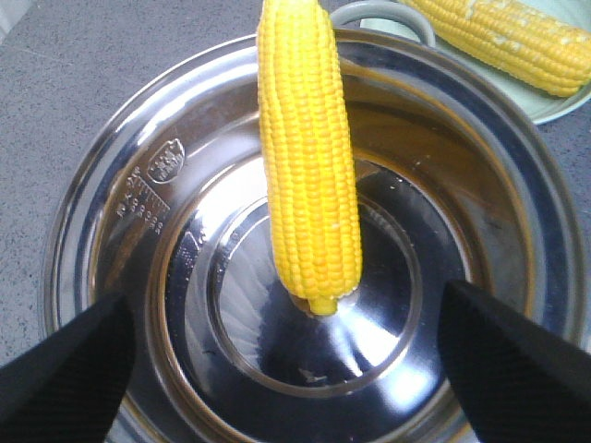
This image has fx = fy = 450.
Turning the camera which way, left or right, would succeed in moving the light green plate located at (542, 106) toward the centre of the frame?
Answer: right
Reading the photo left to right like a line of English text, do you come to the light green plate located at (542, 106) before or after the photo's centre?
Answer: after
